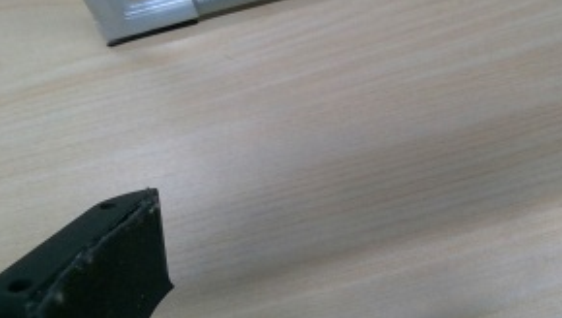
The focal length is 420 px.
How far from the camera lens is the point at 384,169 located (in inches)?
5.44

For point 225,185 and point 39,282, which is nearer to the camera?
point 39,282

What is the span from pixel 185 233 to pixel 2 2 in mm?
130

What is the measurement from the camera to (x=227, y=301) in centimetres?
12.8

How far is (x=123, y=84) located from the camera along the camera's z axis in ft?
0.54

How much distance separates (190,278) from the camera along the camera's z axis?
132 millimetres

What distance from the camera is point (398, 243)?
128 millimetres

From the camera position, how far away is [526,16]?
15.6 centimetres

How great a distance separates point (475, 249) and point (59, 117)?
0.15 m

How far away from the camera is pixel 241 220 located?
5.42 inches

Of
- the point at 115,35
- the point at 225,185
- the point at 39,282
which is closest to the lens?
the point at 39,282

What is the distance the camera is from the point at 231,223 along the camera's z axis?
13.8 centimetres

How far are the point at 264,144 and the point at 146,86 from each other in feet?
0.17

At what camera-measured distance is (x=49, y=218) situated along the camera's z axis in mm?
147

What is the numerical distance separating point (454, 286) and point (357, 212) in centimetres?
3.7

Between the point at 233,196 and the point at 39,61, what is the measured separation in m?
0.10

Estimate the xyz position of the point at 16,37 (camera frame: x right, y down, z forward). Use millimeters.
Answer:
(-103, -47, 181)

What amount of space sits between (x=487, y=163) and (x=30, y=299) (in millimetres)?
128

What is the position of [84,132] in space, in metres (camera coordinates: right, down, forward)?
(-0.069, -0.009, 0.159)

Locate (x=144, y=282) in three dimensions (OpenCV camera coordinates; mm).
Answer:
(-27, 25, 86)

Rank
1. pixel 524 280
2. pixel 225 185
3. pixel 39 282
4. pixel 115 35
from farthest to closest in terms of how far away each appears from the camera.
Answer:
pixel 115 35, pixel 225 185, pixel 524 280, pixel 39 282

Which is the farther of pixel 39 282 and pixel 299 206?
pixel 299 206

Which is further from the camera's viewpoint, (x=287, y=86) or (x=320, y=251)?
(x=287, y=86)
